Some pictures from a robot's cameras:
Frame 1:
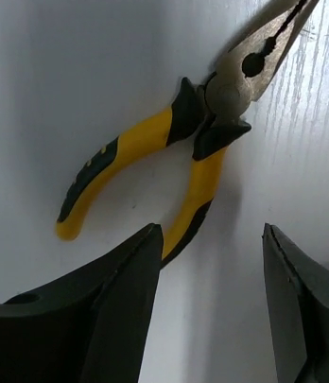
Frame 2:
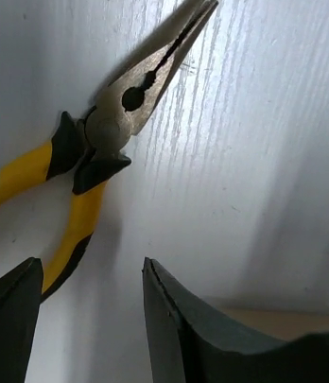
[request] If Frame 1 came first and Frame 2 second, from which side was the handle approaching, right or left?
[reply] Right.
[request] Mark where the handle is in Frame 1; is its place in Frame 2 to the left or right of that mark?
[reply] Left.
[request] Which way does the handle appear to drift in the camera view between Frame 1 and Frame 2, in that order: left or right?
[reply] Left.
